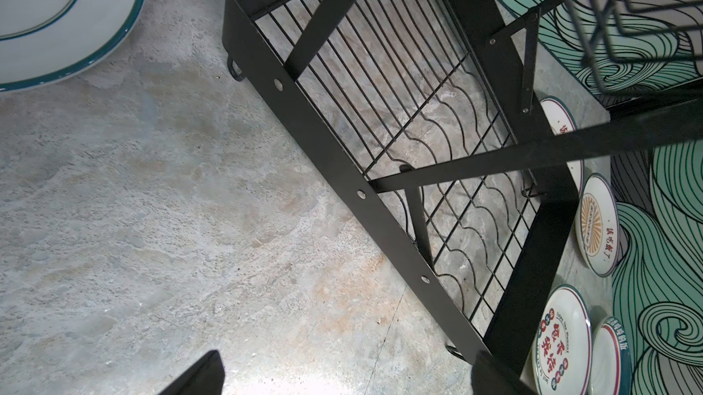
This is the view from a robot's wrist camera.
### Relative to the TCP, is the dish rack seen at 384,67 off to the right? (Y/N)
Y

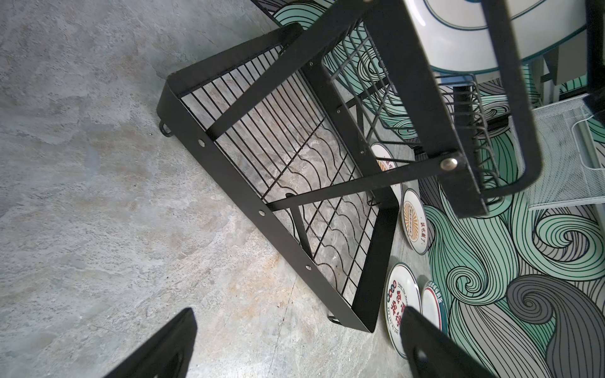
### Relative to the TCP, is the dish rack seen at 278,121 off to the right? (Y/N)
N

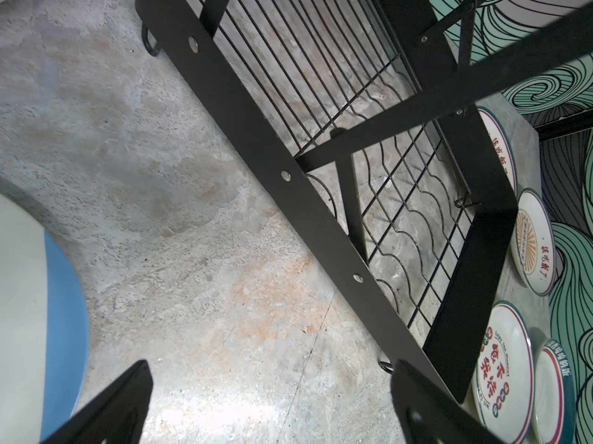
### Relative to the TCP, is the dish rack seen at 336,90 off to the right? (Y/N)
Y

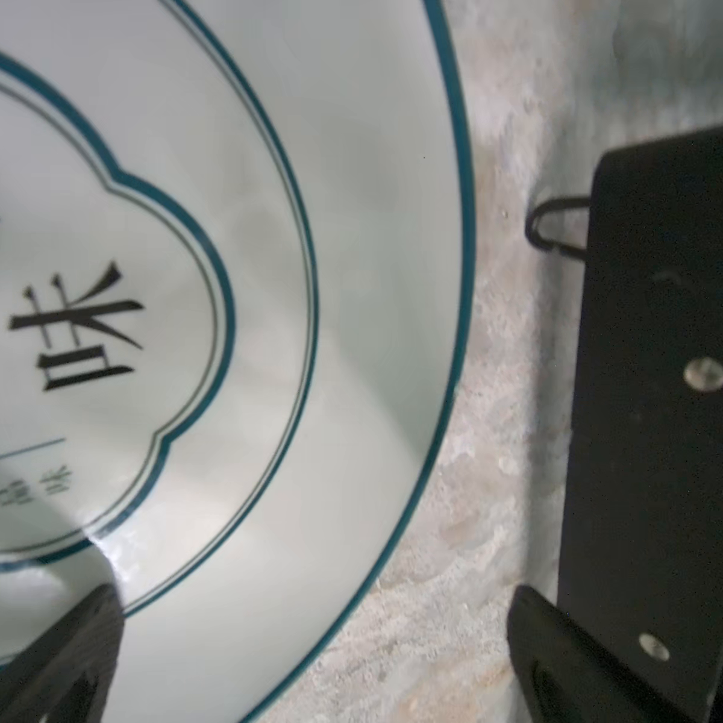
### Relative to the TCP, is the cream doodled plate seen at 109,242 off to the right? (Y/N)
N

